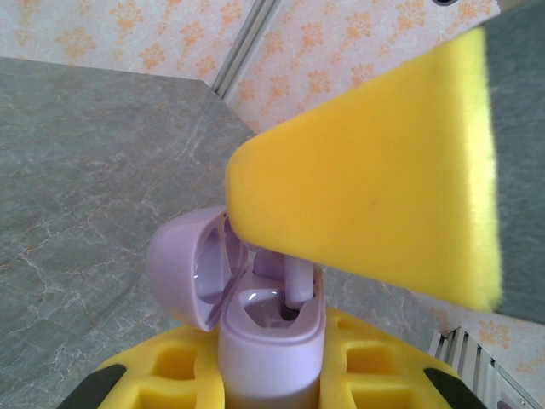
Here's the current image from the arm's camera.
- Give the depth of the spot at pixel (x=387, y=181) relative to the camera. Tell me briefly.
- Maybe 0.044 m.
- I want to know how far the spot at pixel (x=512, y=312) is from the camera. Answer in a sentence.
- It's about 0.040 m away.
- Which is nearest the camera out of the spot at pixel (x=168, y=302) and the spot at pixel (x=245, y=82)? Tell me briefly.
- The spot at pixel (x=168, y=302).
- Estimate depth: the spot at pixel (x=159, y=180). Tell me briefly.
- Roughly 0.460 m.
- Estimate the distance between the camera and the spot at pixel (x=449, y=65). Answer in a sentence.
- The depth is 0.039 m.
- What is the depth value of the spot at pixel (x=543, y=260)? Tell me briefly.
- Roughly 0.038 m.
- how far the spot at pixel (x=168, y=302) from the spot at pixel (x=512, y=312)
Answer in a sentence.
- It comes to 0.053 m.
